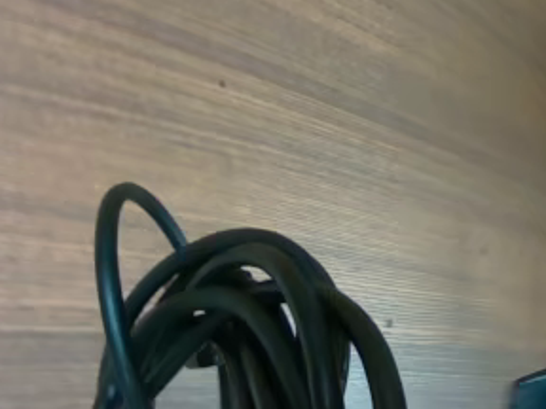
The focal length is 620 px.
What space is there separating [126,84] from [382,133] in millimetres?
180

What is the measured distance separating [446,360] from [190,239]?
0.706 feet

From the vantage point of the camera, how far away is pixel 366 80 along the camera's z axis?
436mm

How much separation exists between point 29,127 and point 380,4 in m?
0.264

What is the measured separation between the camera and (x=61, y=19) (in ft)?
1.070

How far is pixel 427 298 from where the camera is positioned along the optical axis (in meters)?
0.433

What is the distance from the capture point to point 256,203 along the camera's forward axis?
1.208ft

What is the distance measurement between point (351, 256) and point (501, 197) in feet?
0.593

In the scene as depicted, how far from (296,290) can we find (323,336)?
1.1 cm

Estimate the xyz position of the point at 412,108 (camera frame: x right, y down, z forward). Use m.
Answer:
(0.105, -0.072, 0.457)

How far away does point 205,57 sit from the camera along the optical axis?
1.203ft

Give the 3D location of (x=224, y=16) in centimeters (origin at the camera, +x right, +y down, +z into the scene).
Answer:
(-2.6, -11.0, 37.9)

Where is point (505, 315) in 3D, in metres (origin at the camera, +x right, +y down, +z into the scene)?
(0.192, 0.092, 0.481)

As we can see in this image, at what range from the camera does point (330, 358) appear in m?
0.111

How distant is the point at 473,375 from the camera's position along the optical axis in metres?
0.447

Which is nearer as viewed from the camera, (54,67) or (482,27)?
(54,67)

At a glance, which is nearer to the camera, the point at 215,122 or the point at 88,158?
the point at 88,158

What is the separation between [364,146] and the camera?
42.4 centimetres

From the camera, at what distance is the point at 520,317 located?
49.3 centimetres

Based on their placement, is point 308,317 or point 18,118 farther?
point 18,118

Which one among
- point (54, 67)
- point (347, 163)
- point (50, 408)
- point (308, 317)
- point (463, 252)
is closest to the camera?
point (308, 317)

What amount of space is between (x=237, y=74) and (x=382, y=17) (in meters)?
0.142

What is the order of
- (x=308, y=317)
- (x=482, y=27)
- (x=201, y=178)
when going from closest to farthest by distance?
(x=308, y=317)
(x=201, y=178)
(x=482, y=27)
